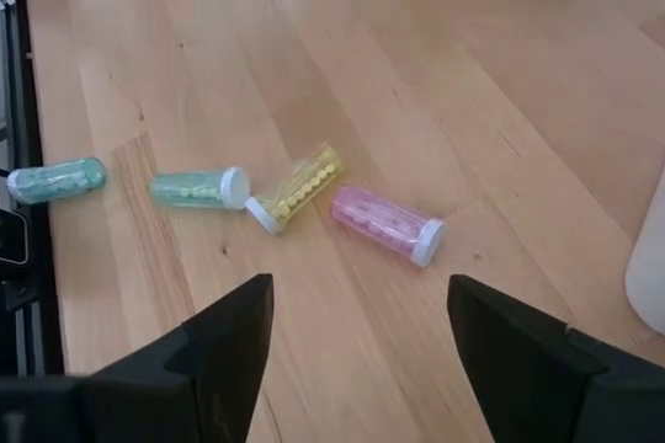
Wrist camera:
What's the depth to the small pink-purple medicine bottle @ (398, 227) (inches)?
8.6 inches
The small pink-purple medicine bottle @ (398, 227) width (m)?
0.023 meters
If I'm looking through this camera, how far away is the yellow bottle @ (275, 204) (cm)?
24.1 centimeters
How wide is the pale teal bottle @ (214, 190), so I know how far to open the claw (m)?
0.022 meters
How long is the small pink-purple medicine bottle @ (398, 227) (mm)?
65 millimeters
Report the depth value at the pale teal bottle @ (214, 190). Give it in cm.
24.9 centimeters
